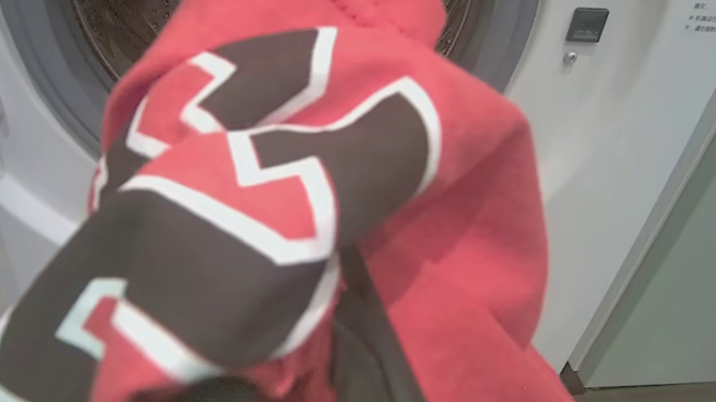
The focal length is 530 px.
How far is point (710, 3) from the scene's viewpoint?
32.7cm

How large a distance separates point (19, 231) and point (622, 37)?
0.460 m

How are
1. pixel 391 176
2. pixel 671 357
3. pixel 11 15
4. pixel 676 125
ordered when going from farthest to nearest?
pixel 671 357 → pixel 676 125 → pixel 11 15 → pixel 391 176

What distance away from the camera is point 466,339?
114 mm

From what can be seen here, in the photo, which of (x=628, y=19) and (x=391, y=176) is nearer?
(x=391, y=176)

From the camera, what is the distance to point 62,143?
1.207ft

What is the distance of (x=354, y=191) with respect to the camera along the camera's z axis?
0.073m

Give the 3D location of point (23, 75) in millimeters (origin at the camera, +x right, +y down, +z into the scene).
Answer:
(-224, -83, 329)

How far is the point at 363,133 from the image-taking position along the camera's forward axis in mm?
76

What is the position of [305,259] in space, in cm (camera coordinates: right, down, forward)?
(-0.7, 0.7, 6.8)

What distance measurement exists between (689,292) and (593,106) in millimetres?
253

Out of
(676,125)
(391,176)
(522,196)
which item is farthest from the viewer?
(676,125)

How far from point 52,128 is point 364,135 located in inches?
14.20

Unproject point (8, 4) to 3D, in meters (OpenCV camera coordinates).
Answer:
(-0.214, -0.120, 0.296)

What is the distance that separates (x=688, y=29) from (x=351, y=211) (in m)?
0.352

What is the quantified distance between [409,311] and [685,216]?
1.438ft

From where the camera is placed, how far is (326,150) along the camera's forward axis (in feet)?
0.242

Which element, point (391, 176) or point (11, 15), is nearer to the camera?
point (391, 176)

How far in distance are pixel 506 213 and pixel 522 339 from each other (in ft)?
0.117

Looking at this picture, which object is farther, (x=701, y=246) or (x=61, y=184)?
(x=701, y=246)

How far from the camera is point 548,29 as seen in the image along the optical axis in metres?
0.349

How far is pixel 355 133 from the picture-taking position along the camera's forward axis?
76mm

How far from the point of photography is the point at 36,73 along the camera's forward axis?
0.327 meters
